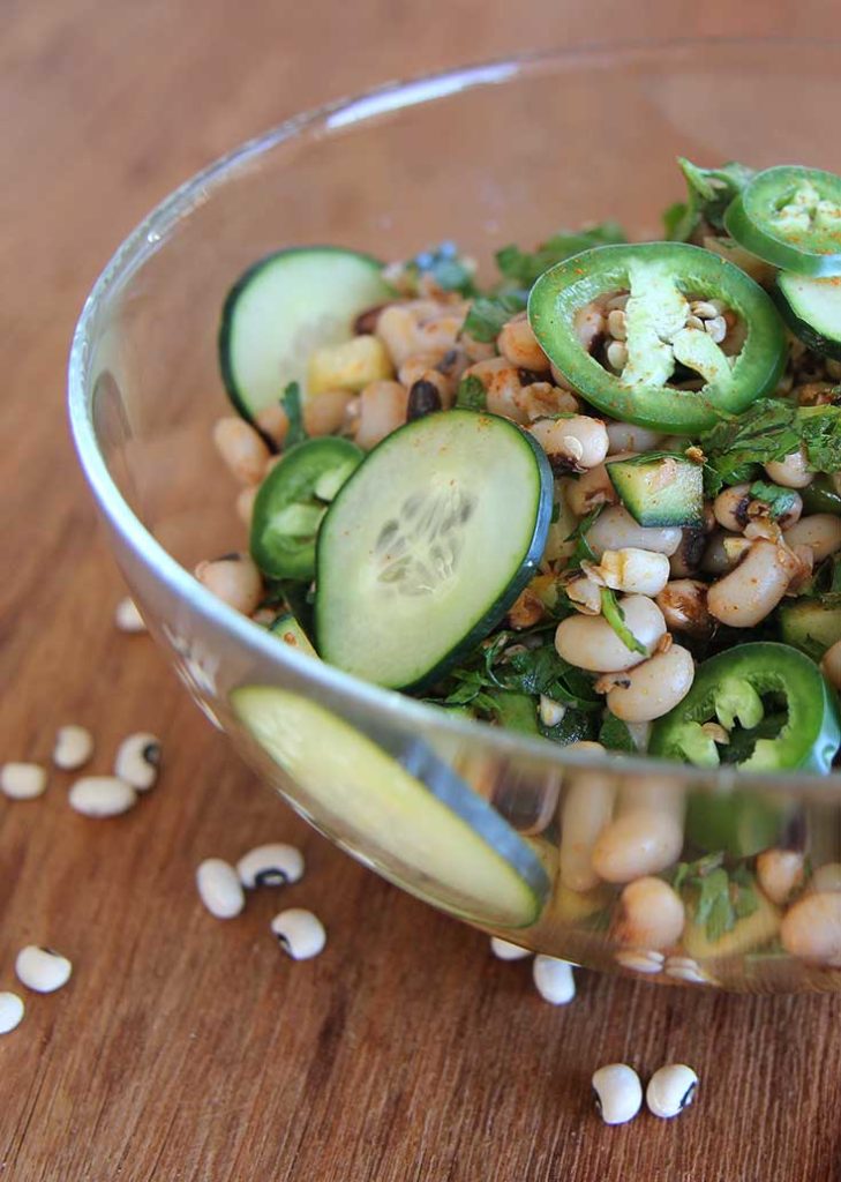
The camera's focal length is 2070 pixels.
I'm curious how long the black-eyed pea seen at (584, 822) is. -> 1.4 centimetres
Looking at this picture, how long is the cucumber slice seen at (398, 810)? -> 3.7 centimetres
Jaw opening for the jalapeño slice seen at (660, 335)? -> 2.9 centimetres
